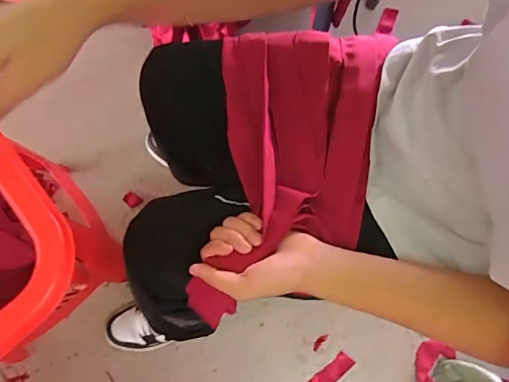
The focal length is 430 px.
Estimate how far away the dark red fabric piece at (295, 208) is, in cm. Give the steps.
Endpoints: (258, 36), (214, 327)
Physical size ≈ 34.9 cm
Size in pixels = √((258 - 214)² + (327 - 36)²) = 294 px
Depth = focal length × physical size / size in pixels = 430 × 34.9 / 294 = 51.0 cm
